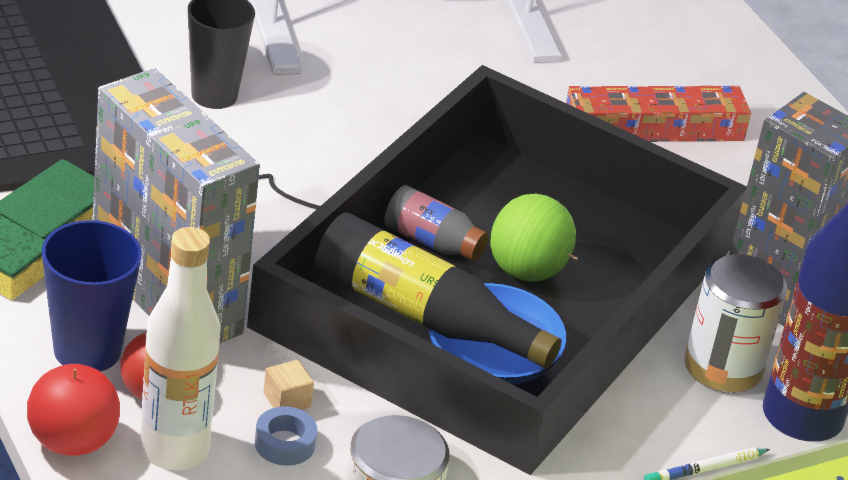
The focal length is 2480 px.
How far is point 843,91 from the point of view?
431.4 centimetres

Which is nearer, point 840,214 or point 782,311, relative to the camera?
point 840,214

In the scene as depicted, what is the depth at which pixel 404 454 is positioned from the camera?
6.877ft

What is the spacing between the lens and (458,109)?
2435 mm

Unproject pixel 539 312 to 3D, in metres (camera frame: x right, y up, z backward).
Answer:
(0.106, -0.066, -2.266)

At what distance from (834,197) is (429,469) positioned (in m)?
0.470

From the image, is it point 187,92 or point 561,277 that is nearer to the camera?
point 561,277

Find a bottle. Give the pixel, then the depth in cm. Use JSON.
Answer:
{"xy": [426, 289], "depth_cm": 218.0}

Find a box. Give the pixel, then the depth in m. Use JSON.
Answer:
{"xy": [793, 186], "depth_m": 2.254}

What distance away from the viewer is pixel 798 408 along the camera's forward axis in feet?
7.218

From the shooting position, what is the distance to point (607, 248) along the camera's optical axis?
2392mm

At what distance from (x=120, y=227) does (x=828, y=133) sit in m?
0.640

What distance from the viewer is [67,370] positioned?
2074 mm

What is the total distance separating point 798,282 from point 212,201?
20.16 inches

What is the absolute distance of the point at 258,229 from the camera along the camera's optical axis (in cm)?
235.6

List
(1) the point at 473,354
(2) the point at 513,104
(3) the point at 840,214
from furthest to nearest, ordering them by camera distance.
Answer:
(2) the point at 513,104 → (1) the point at 473,354 → (3) the point at 840,214

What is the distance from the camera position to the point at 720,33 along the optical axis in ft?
8.879

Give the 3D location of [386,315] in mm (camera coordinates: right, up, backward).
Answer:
(-34, -69, -2278)

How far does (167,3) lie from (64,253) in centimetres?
53.4
